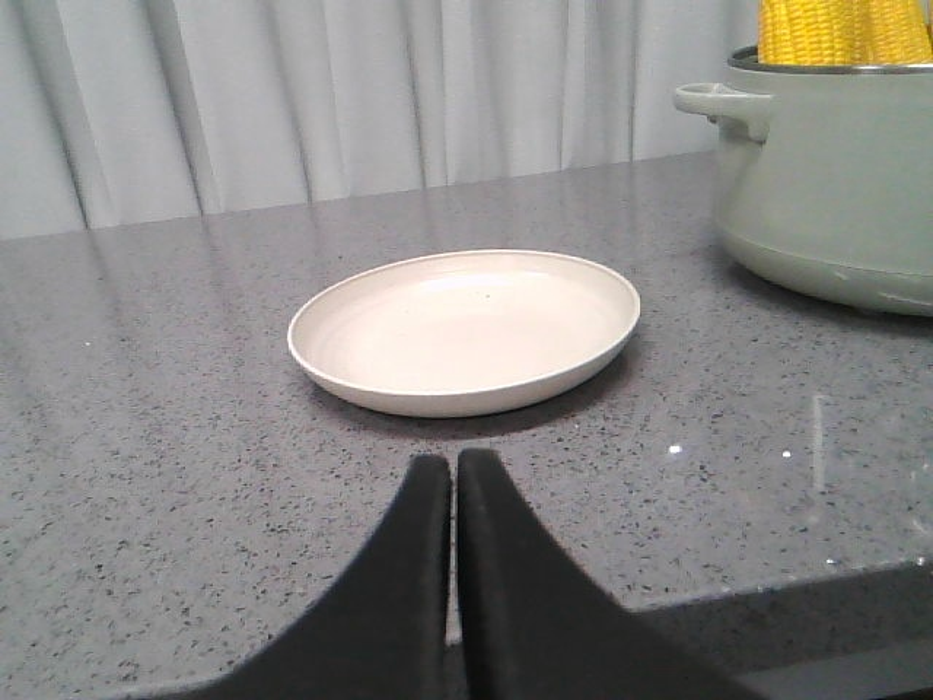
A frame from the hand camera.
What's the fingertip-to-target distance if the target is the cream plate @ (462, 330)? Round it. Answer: Distance is 0.30 m.
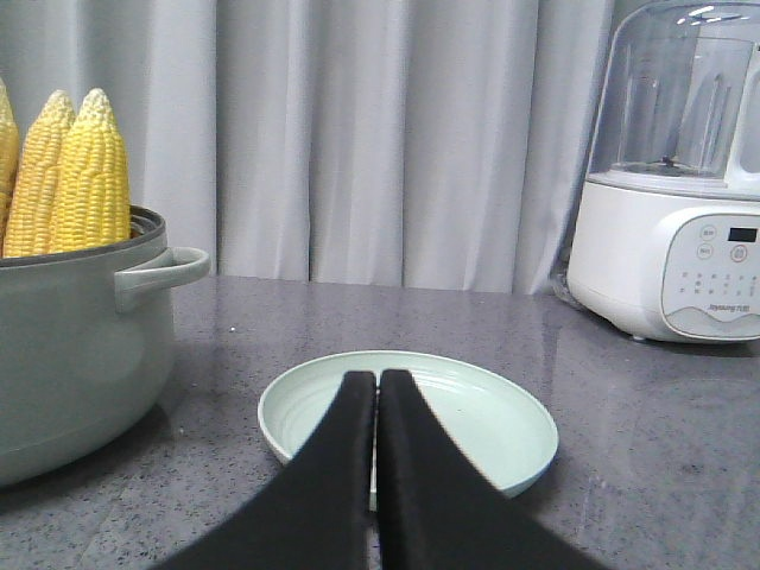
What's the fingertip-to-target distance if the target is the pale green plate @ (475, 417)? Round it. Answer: Distance is 0.33 m.
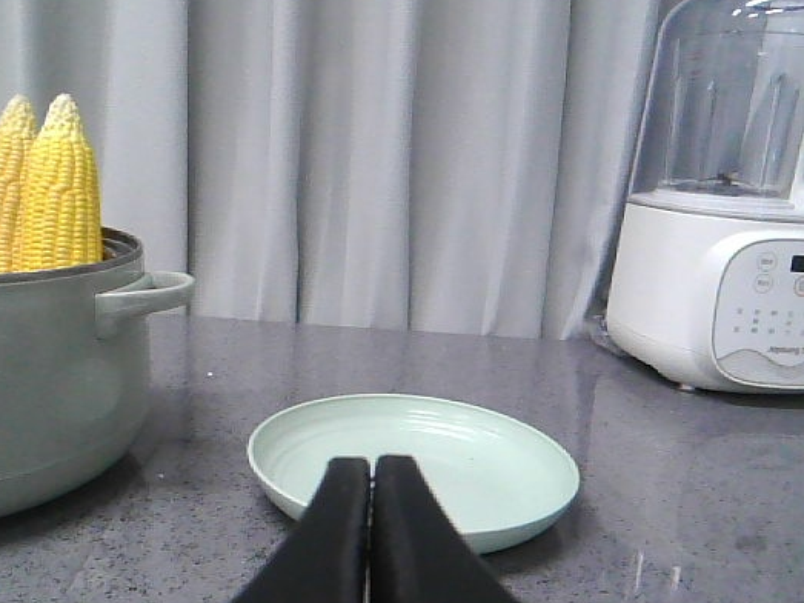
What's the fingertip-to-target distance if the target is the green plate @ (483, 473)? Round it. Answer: Distance is 0.37 m.
